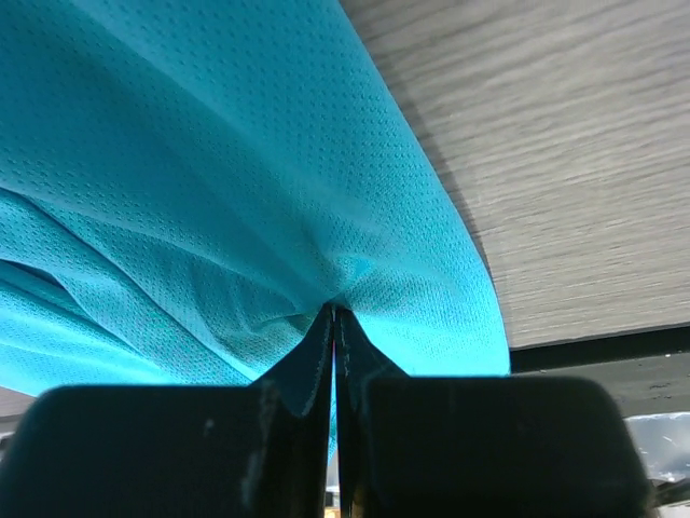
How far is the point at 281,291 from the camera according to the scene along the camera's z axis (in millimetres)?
128

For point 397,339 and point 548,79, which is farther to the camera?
point 397,339

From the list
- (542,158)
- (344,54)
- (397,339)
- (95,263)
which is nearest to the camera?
(344,54)

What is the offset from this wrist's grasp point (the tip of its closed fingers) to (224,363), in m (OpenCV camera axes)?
(-0.042, 0.019, 0.007)

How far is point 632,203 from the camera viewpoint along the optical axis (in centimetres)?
10.4

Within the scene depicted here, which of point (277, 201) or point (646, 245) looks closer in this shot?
point (277, 201)

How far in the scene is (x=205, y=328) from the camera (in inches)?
5.52

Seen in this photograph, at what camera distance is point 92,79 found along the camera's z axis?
0.248 feet

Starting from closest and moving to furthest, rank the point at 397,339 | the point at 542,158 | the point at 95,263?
the point at 542,158, the point at 95,263, the point at 397,339

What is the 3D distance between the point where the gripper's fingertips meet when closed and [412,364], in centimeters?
4.0

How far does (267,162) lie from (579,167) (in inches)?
2.71

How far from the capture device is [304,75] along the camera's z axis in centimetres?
7.3

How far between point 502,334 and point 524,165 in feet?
0.261

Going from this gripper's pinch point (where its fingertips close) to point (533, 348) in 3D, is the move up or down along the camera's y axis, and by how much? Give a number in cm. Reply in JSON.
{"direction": "down", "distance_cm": 2.1}

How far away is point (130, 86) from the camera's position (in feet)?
0.253

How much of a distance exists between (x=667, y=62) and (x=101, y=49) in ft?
0.319

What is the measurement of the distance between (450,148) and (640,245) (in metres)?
0.072

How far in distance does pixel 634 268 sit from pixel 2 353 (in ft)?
0.775

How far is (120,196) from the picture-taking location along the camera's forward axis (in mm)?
94

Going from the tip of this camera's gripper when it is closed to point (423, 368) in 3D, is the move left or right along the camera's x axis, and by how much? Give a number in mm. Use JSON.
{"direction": "right", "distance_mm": 34}

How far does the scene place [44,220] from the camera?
10.5cm

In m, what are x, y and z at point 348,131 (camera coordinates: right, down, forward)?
(0.001, -0.025, 0.082)

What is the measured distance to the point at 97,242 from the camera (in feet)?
0.360

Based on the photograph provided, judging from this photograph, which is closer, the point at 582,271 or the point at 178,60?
the point at 178,60

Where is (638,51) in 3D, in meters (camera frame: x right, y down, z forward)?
(0.049, -0.035, 0.071)

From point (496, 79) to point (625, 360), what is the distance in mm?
182

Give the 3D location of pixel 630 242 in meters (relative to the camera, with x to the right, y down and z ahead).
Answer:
(0.080, -0.005, 0.118)
